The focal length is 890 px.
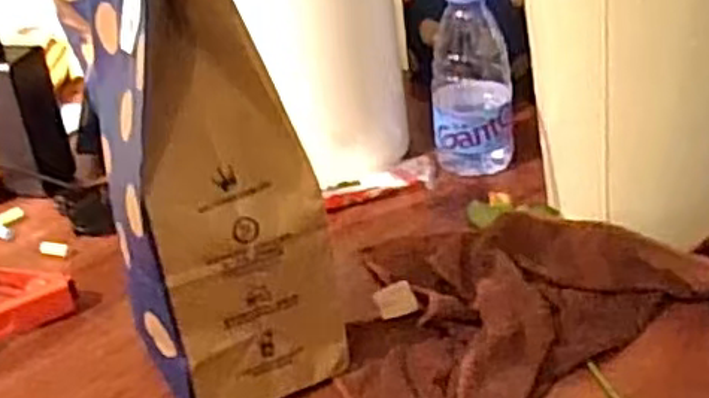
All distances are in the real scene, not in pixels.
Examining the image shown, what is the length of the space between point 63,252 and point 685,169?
461 millimetres

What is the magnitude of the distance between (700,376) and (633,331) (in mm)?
46

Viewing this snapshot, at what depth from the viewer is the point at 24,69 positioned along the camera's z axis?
736 millimetres

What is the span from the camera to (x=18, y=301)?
59.7cm

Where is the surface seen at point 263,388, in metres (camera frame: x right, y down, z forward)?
(-0.053, 0.109, 0.512)

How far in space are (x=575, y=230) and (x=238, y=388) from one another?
0.829ft

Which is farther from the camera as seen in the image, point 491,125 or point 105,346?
point 491,125

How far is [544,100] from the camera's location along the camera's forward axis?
0.622m

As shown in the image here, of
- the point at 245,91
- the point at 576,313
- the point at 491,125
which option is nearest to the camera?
the point at 245,91

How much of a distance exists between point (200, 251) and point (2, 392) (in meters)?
0.199

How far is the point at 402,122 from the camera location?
2.544ft

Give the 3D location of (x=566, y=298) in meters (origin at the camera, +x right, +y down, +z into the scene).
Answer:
(0.132, 0.062, 0.561)

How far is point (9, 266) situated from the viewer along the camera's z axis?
0.682 m

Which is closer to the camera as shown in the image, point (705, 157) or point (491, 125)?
point (705, 157)

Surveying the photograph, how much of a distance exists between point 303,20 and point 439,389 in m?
0.328

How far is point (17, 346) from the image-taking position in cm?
59.0

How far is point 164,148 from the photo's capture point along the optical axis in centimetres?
44.4

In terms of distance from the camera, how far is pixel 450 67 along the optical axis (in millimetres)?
715

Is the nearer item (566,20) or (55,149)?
(566,20)

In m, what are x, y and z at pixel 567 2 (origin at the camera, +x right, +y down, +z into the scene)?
(0.134, -0.124, 0.559)

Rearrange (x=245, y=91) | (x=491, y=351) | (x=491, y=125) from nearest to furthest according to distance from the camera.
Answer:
(x=245, y=91) → (x=491, y=351) → (x=491, y=125)

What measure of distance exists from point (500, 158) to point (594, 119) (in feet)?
0.612

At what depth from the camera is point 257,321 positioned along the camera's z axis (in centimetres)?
49.7
